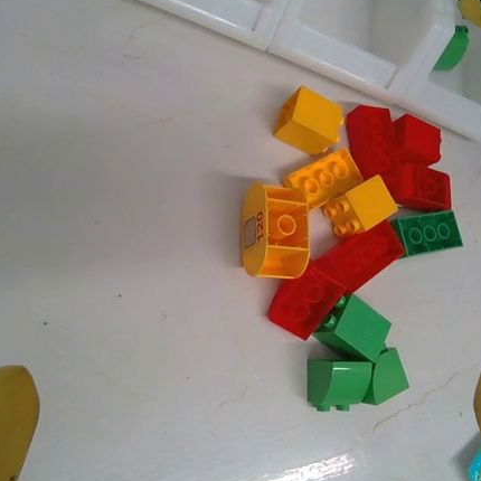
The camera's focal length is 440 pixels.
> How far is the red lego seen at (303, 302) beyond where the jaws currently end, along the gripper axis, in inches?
7 in
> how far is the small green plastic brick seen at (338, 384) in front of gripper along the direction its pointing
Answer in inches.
6 in
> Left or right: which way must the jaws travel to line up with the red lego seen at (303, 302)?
right
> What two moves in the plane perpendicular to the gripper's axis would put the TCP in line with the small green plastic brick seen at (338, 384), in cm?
right: 6 cm; down: 14 cm
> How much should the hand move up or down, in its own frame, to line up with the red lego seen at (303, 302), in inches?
down: 4 in
